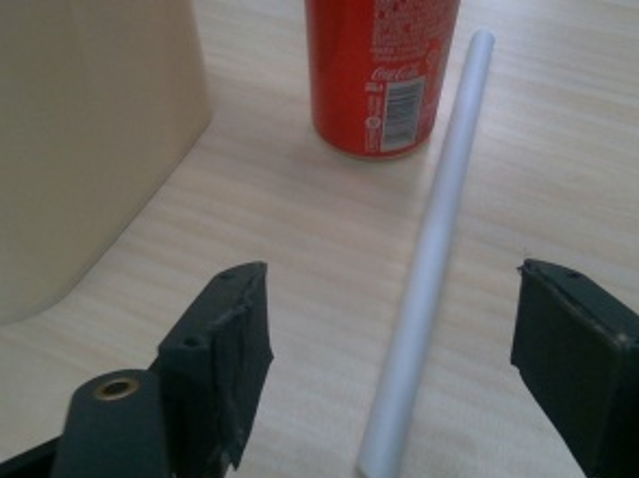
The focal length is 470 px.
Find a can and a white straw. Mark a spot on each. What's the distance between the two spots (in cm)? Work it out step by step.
Can: at (379, 40), depth: about 15.7 cm
White straw: at (392, 407), depth: about 15.1 cm
Gap in the image plane: about 12.0 cm
Depth gap = 15.7 - 15.1 = 0.6 cm
Total distance = sqrt(gap in the image plane^2 + depth gap^2) = sqrt(12.0^2 + 0.6^2) = 12.0 cm
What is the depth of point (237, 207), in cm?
19.4
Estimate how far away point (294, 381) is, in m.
0.156
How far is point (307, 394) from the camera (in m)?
0.153
